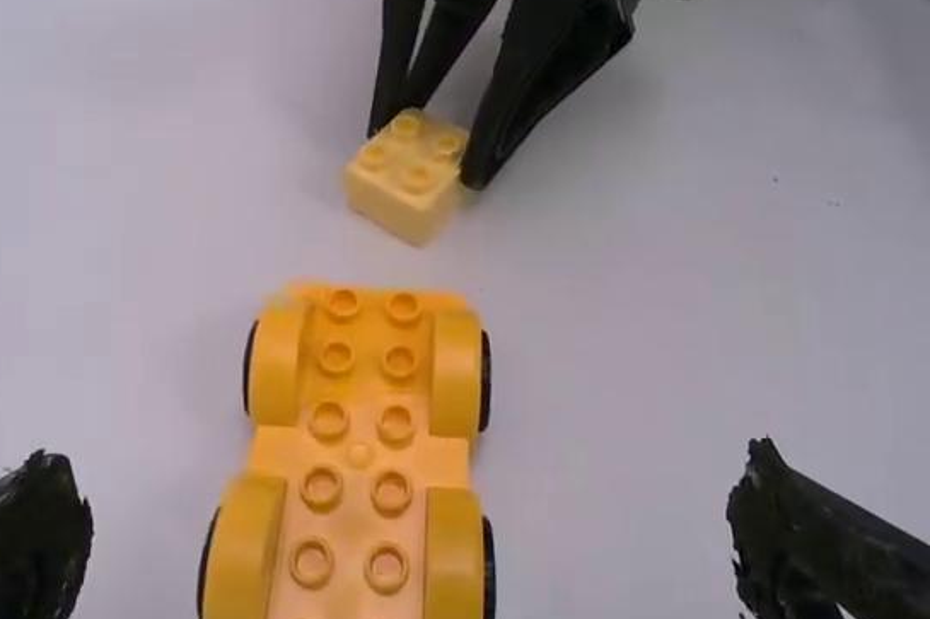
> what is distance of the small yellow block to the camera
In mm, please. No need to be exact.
Relative to the camera, the small yellow block sits at a depth of 206 mm.
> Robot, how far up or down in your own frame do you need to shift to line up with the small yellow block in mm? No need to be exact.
In gripper coordinates, the vertical delta from the gripper's pointing axis to the small yellow block is 2 mm up.
